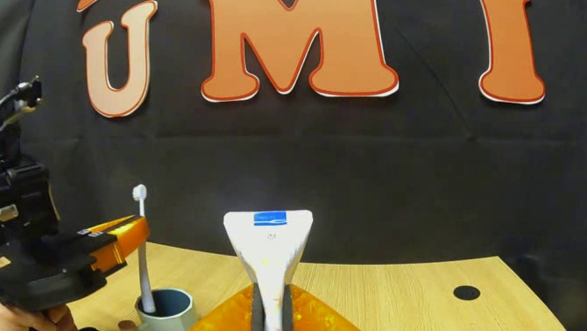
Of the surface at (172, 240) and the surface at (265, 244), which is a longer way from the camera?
The surface at (172, 240)
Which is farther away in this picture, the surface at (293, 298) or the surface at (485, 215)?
The surface at (485, 215)
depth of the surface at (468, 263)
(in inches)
About 17.9 in
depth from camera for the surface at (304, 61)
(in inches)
About 17.5 in
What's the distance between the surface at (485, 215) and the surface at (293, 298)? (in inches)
About 19.3 in
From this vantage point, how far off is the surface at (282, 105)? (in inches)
About 18.9 in
